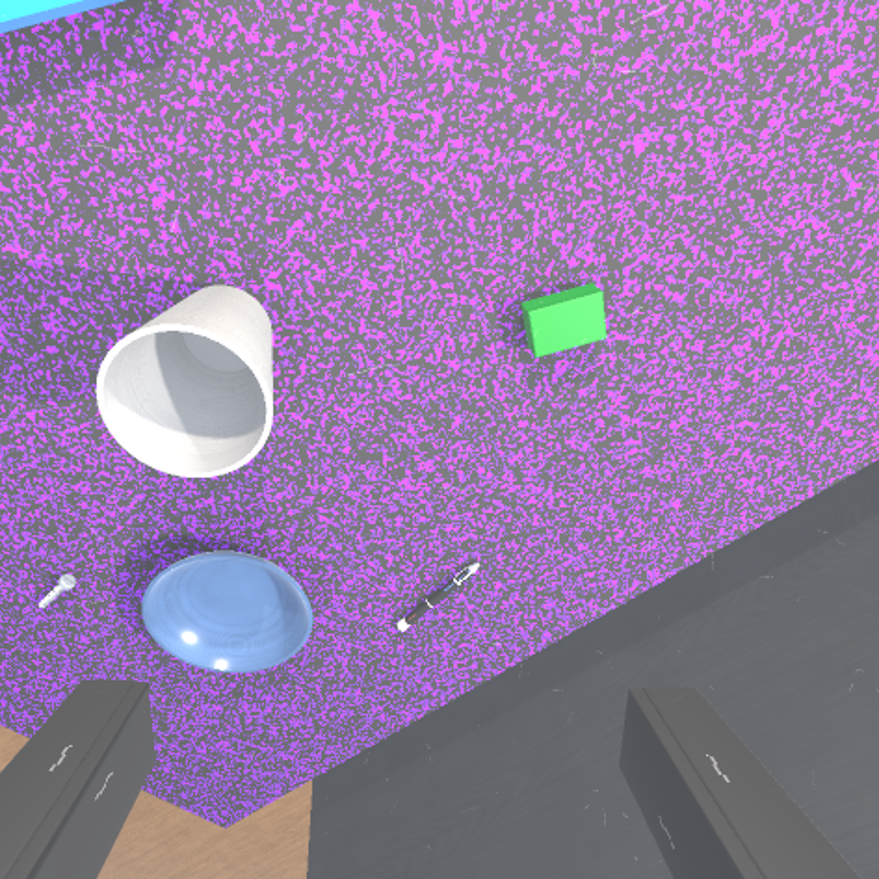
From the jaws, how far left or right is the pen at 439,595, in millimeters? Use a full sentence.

The sideways correction needed to align the end effector with the pen at 439,595 is 40 mm right.

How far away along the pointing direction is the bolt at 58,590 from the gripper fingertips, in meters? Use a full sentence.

Looking down the gripper's axis, the fingertips are behind the bolt at 58,590 by 0.317 m.

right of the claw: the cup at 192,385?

no

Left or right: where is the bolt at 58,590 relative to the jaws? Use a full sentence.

To center on the bolt at 58,590, the arm must translate left.

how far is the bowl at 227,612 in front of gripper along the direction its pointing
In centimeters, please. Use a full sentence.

Ignoring sideways offset, the bowl at 227,612 is ahead of the fingertips along the gripper's pointing direction by 33.7 cm.

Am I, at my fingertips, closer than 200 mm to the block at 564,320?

no

